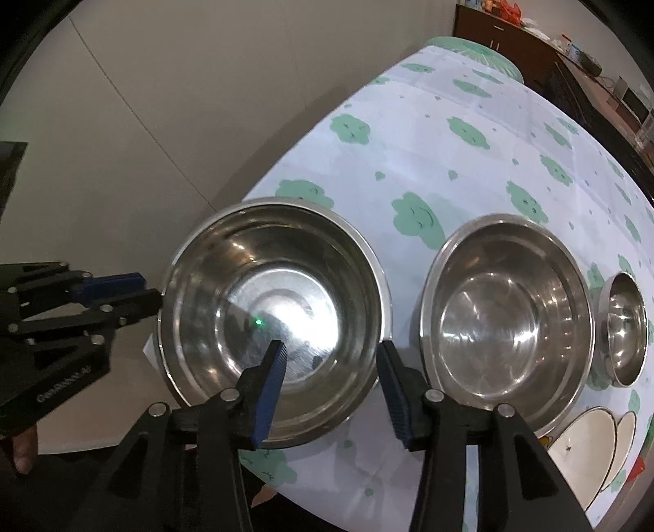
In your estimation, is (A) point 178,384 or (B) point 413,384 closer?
(B) point 413,384

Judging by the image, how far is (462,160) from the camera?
245 mm

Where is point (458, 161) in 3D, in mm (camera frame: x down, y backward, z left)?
(-143, -245, -153)

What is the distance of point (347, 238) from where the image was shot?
16.7 centimetres

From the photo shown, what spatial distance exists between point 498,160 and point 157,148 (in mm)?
528

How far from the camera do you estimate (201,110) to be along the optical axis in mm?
346

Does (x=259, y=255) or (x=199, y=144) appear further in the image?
(x=199, y=144)

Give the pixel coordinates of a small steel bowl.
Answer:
[623,327]

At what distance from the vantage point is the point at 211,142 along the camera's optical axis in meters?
0.415

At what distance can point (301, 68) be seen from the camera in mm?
467

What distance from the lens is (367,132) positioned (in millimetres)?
269

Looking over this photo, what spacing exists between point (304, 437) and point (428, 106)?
41.3cm

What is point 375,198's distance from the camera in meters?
0.241

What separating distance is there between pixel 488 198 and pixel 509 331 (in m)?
0.144

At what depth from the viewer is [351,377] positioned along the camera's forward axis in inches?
6.31

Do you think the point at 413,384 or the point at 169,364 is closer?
the point at 413,384

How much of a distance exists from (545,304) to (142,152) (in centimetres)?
58.6

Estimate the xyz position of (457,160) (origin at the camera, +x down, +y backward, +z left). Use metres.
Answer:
(-0.144, -0.245, -0.152)

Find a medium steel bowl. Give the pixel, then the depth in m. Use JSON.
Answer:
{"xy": [507, 315], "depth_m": 0.190}
